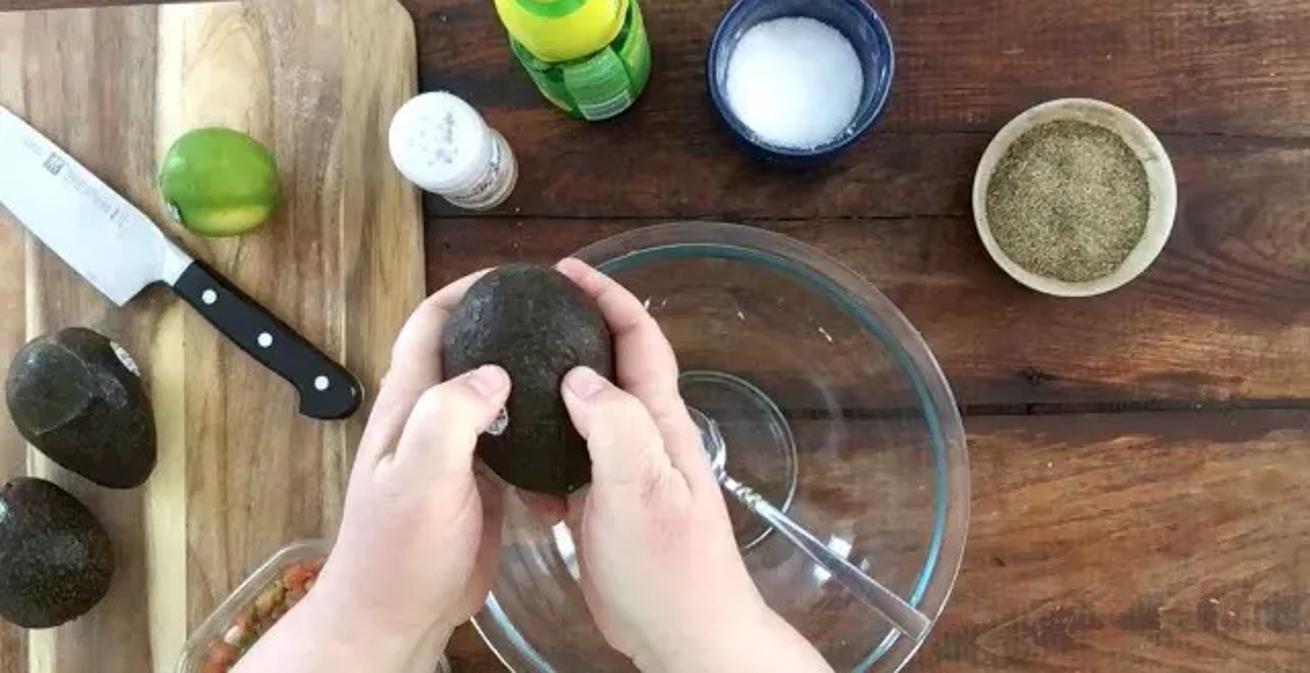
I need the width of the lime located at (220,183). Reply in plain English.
The width of the lime located at (220,183) is 54mm.
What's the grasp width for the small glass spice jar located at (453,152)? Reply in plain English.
The small glass spice jar located at (453,152) has a width of 45mm.
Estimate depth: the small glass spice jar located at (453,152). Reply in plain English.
From the lens, the small glass spice jar located at (453,152) is about 953mm away.
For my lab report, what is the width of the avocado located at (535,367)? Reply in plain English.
Width-wise, the avocado located at (535,367) comes in at 68mm.
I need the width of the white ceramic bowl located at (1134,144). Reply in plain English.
A grasp on the white ceramic bowl located at (1134,144) requires a jaw opening of about 102mm.
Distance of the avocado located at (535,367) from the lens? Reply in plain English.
The depth at the avocado located at (535,367) is 783mm.
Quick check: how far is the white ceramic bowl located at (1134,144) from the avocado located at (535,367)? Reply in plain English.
The direct distance between the white ceramic bowl located at (1134,144) and the avocado located at (535,367) works out to 382mm.
